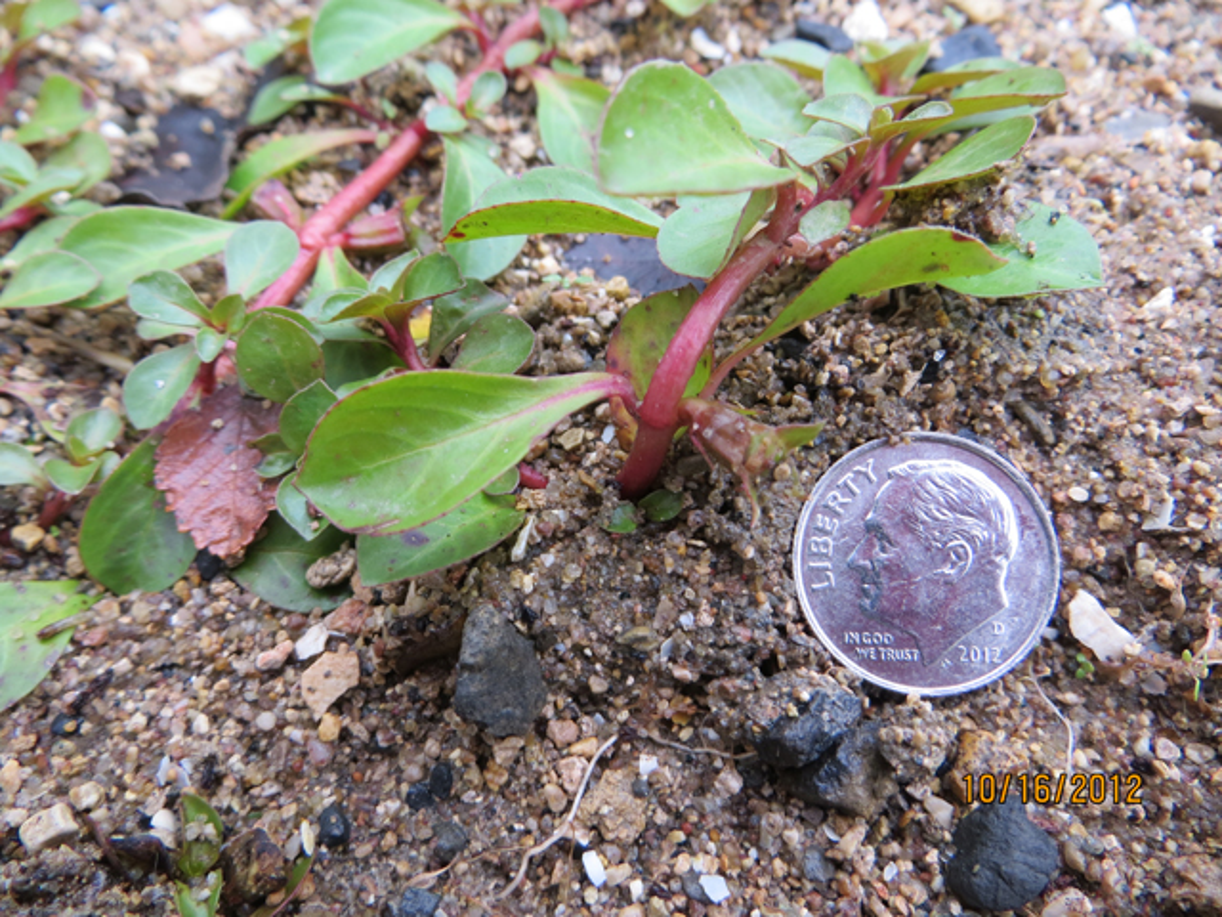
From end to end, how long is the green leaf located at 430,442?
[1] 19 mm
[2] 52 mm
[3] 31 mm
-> [1]
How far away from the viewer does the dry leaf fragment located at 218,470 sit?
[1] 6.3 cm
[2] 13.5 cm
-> [1]
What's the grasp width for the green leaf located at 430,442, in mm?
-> 8 mm
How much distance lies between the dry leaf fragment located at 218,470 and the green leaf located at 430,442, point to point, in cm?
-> 2.2 cm
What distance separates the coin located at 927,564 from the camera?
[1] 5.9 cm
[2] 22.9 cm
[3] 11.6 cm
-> [1]
